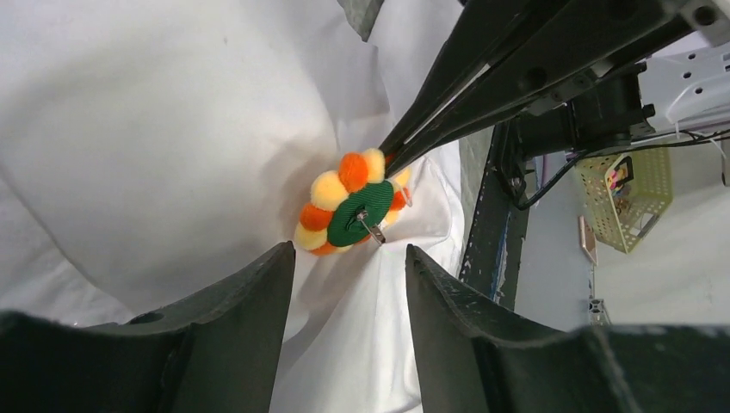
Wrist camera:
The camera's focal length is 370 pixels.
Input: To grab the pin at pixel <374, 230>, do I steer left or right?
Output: right
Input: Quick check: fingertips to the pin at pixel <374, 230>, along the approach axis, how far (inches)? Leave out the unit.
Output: 1.4
